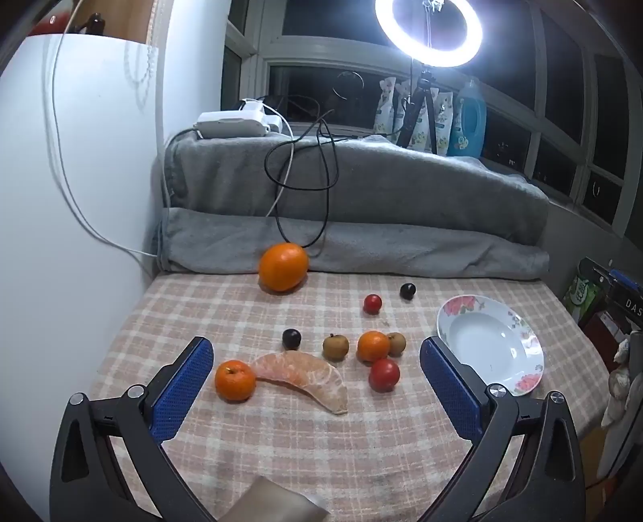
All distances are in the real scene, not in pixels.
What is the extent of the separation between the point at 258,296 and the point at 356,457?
0.807 ft

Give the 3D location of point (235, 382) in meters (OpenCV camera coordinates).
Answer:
(-0.074, 0.107, 0.200)

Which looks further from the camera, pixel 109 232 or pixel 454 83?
pixel 454 83

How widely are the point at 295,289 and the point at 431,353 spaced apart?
281 millimetres

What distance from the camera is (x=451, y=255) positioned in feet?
1.333

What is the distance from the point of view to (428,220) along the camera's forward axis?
415mm

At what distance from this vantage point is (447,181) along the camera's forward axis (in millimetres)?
372

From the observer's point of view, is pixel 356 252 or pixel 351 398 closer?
pixel 351 398

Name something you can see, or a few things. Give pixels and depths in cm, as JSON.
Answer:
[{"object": "grey blanket", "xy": [362, 201], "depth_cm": 39.8}, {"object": "checked cloth", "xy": [322, 442], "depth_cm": 17.9}]

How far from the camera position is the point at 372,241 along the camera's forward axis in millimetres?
389

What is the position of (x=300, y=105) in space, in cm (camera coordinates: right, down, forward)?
(-7.4, -74.9, 96.9)

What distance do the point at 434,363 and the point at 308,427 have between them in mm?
160

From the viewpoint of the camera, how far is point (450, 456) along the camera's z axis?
0.156 m

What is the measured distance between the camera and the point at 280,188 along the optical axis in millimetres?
385

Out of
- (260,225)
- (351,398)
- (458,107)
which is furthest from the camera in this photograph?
(458,107)

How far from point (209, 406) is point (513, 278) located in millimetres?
592

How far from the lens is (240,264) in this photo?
377 mm

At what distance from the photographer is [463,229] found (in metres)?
0.423
